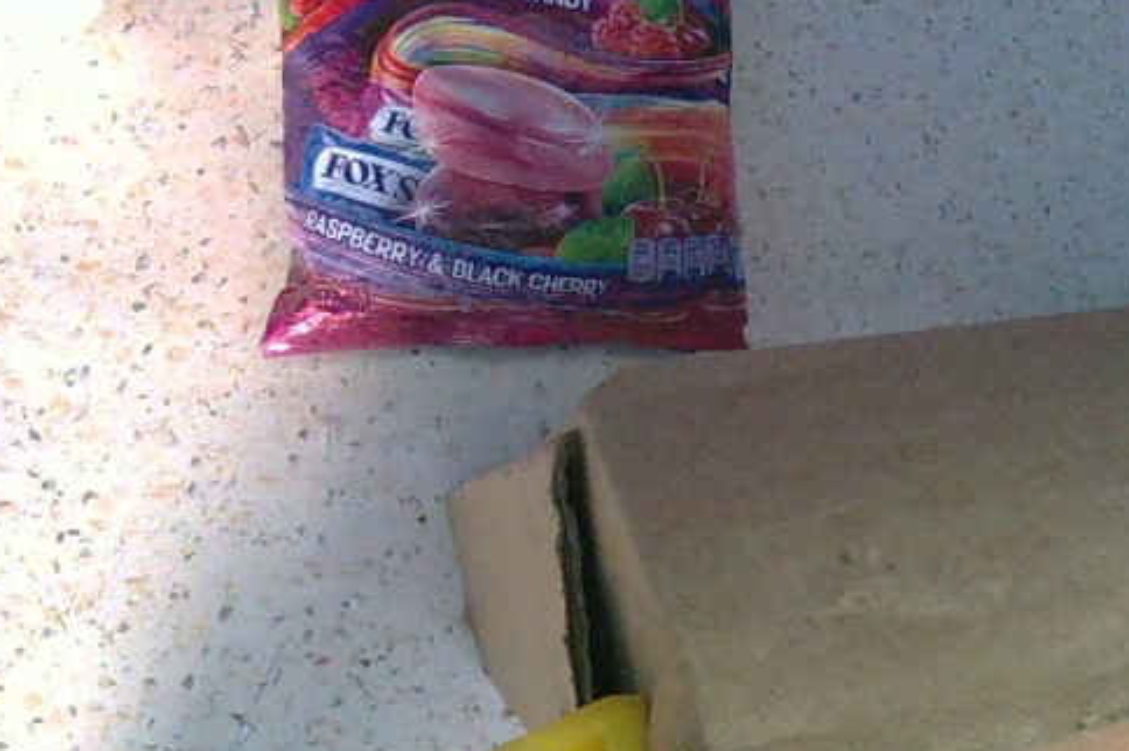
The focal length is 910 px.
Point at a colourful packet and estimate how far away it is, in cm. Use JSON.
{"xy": [507, 33], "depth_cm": 22.3}
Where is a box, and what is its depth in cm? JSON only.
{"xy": [999, 565], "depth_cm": 8.8}
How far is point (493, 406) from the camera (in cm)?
25.3
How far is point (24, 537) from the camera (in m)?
0.22
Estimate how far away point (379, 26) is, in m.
0.22
